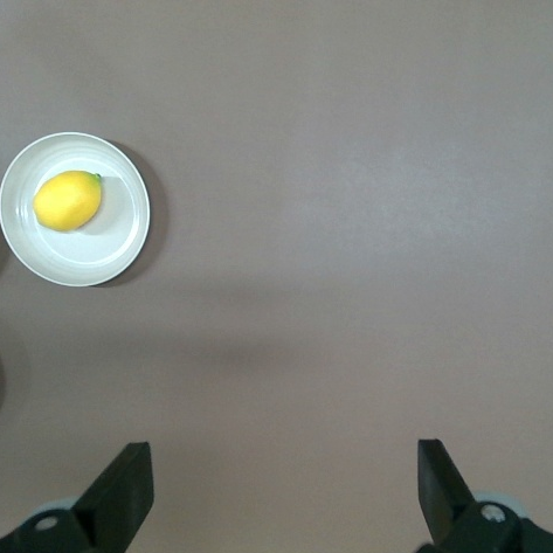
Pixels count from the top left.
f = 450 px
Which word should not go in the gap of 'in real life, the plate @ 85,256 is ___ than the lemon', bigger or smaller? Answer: smaller
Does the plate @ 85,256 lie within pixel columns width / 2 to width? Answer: no
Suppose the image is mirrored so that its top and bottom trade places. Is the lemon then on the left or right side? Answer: left
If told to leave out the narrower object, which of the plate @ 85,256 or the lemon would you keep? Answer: the plate
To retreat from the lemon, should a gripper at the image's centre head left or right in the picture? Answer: right
